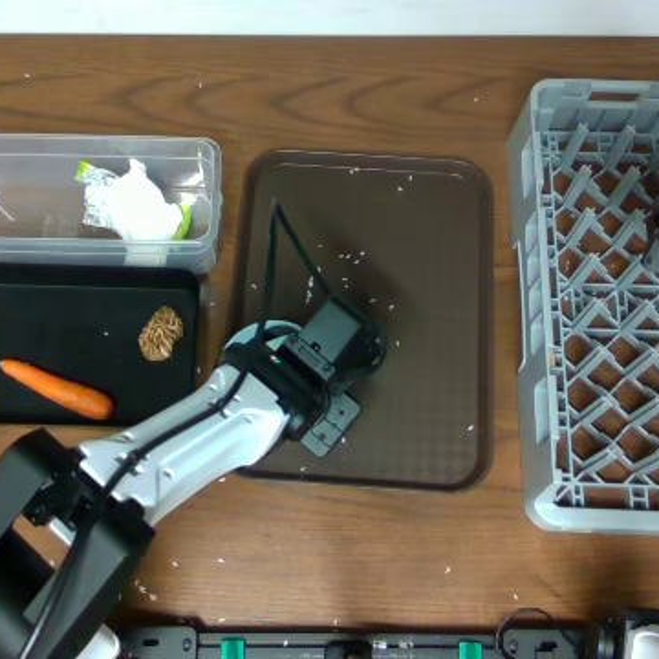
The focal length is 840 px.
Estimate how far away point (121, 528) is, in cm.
43.9
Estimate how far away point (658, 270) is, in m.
0.59
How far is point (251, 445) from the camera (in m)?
0.58
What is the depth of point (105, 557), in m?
0.43
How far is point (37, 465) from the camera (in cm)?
44.8
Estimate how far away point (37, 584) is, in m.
0.46
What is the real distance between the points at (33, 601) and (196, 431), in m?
0.14
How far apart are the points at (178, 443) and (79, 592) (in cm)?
11.3
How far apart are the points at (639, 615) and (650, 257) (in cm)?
31.4
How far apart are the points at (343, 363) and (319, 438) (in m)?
0.12
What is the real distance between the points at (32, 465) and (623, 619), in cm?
50.5
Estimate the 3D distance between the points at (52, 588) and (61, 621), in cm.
1.7
